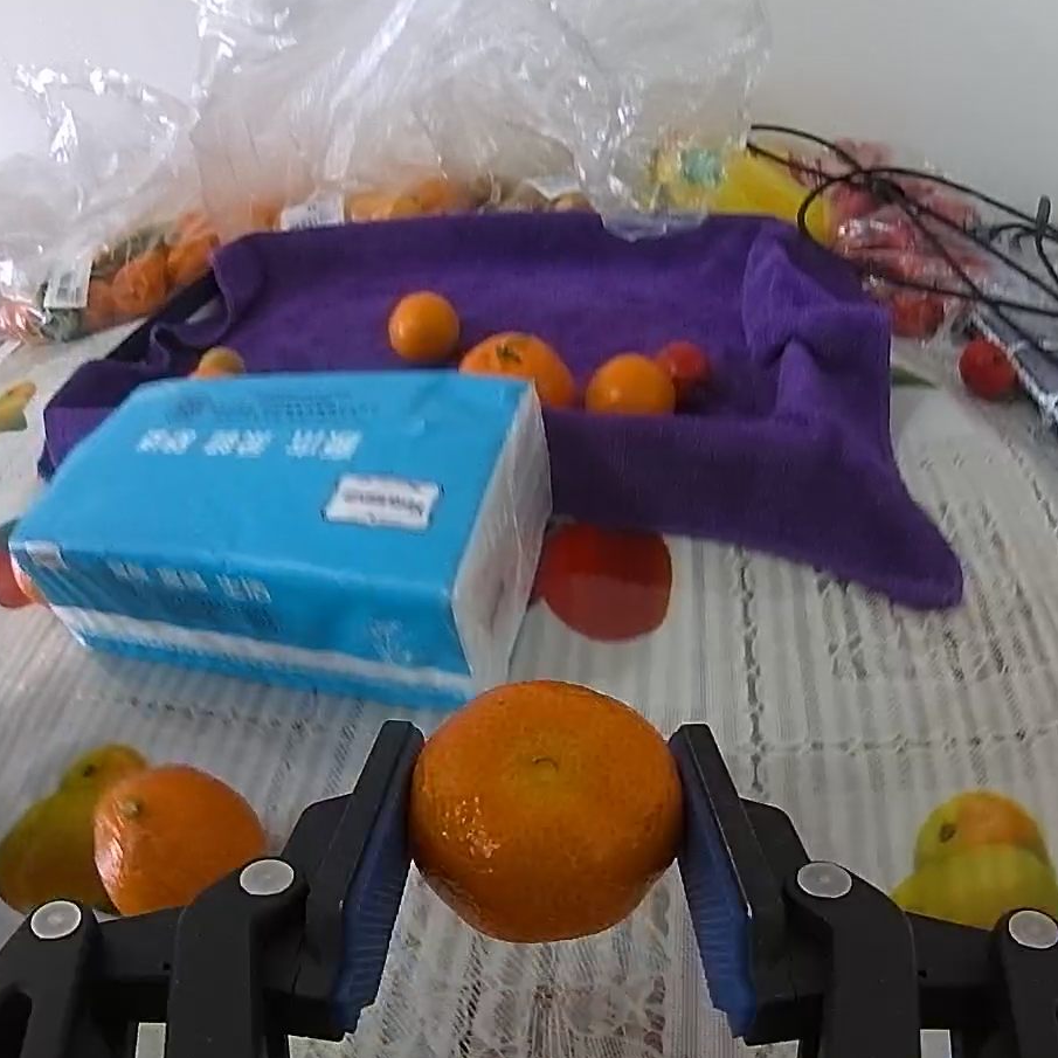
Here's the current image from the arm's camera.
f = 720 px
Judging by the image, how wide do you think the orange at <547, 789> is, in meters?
0.038 m
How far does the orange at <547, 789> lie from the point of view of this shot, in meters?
0.090 m
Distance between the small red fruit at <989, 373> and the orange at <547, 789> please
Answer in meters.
0.292 m
